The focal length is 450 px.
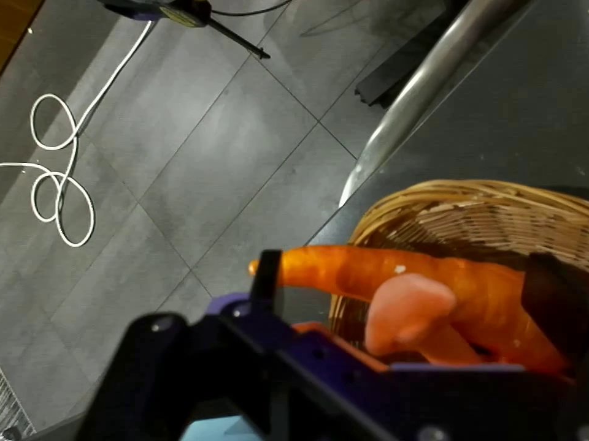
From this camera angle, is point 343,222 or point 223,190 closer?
point 343,222

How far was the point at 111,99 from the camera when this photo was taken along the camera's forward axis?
5.146 ft

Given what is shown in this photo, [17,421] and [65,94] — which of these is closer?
[65,94]

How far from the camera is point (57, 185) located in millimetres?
1690

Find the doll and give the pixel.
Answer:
(410, 312)

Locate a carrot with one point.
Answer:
[352, 270]

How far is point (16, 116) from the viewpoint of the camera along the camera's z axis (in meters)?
1.781

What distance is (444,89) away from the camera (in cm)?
34.1

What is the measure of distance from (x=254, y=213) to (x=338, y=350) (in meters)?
1.246

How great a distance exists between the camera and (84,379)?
5.398ft

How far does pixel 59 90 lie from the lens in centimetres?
167.3

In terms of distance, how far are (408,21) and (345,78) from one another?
21.1 centimetres

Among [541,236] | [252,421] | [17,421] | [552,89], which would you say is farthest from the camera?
[17,421]

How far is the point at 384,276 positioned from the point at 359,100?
3.537ft

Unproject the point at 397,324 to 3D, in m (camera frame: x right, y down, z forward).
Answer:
(0.036, 0.037, 0.156)

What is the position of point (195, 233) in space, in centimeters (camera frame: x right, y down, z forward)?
(-30.7, 3.9, 142.3)

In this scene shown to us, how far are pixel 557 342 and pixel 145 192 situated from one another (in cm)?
149.5

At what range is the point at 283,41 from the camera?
1.284 meters

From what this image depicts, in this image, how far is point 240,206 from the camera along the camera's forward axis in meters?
1.352
